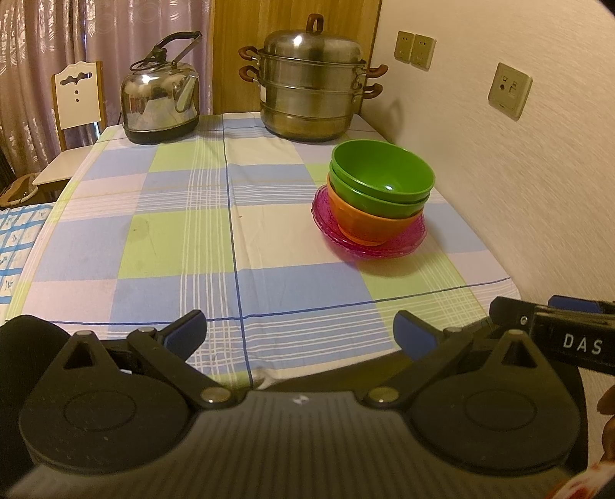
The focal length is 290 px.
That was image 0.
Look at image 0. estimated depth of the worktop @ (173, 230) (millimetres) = 435
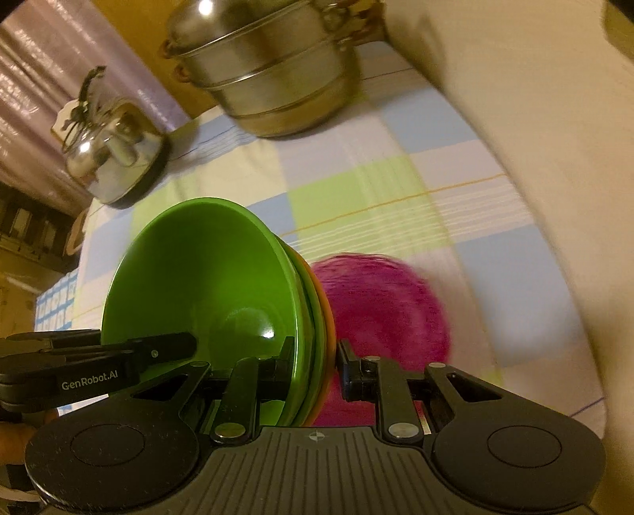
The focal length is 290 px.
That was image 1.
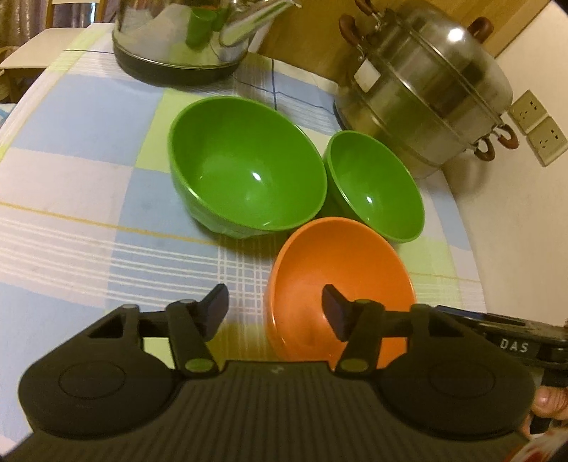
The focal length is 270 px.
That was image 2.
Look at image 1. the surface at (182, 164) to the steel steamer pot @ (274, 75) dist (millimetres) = 313
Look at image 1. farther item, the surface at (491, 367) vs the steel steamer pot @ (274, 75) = steel steamer pot @ (274, 75)
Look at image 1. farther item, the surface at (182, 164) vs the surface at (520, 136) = surface at (182, 164)
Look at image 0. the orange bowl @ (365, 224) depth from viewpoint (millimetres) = 368
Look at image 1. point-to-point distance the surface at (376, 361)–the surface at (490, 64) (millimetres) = 370
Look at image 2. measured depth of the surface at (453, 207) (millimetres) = 518
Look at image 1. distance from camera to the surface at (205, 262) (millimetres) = 173
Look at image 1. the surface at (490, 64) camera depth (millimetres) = 244
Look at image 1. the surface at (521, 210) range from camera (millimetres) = 299
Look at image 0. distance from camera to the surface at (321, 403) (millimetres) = 58
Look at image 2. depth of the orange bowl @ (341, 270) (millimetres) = 254
